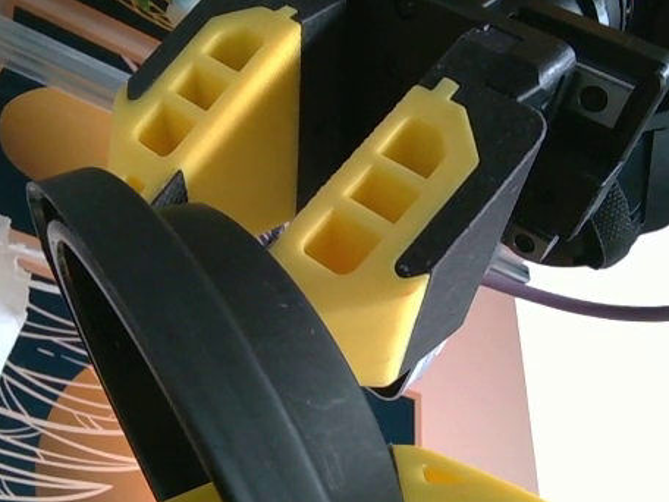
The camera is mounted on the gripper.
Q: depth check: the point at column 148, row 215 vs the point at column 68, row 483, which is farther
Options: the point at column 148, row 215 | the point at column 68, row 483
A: the point at column 68, row 483
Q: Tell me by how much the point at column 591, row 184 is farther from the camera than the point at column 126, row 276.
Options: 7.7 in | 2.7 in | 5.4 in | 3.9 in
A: 2.7 in
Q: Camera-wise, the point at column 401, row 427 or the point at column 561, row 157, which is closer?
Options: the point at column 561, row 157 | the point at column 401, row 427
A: the point at column 561, row 157
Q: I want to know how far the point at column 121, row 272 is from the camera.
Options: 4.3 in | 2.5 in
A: 2.5 in
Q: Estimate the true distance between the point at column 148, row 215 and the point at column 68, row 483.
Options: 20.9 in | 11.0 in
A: 20.9 in
